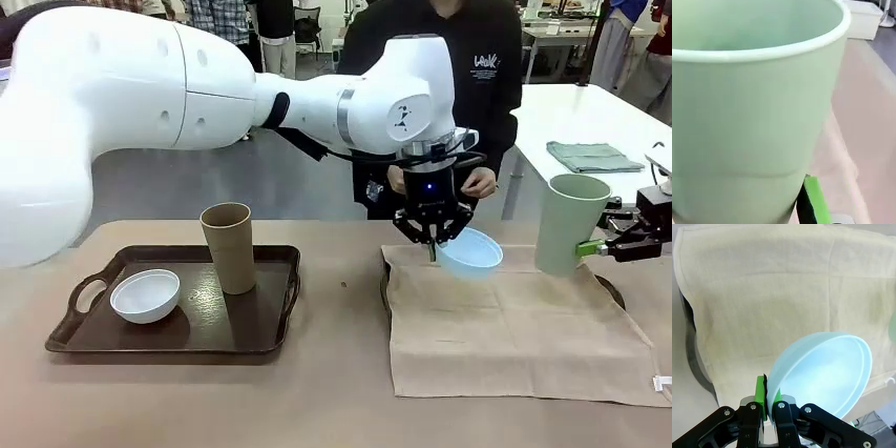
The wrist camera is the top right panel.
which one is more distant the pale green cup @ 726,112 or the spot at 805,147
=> the spot at 805,147
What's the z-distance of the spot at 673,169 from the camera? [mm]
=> about 86 mm
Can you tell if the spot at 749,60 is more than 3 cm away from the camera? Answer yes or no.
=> yes
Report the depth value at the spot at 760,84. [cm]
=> about 6.5 cm
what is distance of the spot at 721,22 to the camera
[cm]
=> about 11.6 cm
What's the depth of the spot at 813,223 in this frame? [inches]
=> about 4.4 in
